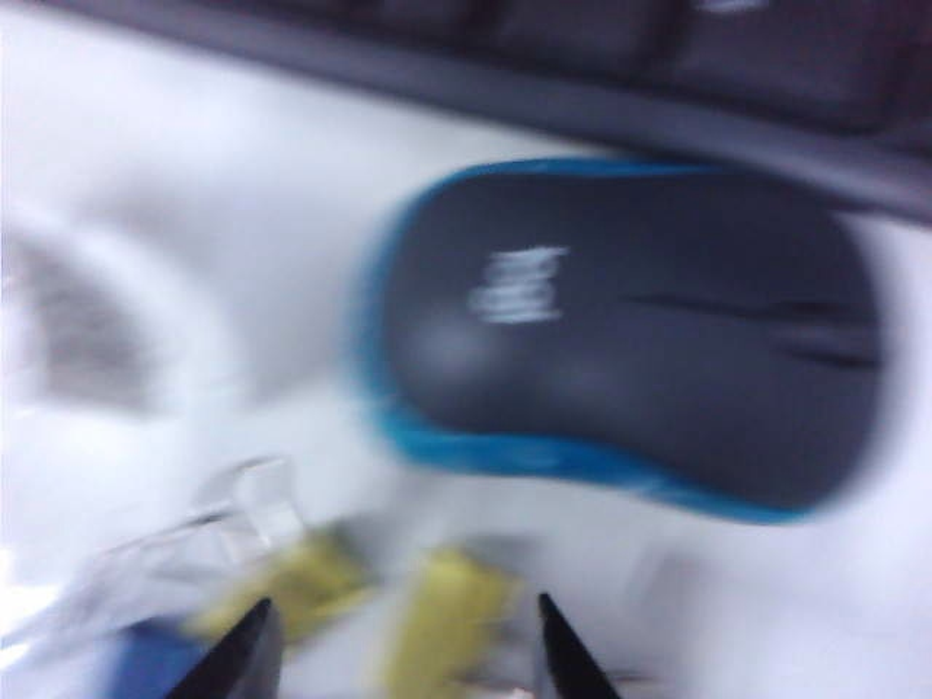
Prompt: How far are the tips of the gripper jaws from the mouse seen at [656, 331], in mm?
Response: 53 millimetres.

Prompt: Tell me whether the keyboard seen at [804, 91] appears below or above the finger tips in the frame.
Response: Above.

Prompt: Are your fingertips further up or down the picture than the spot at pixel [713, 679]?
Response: Up.

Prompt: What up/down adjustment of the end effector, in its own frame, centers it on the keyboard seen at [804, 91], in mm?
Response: 59 millimetres up.

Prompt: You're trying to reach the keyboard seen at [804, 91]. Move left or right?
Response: Right.

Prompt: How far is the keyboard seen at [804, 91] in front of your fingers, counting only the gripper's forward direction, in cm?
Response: 6.1 centimetres.

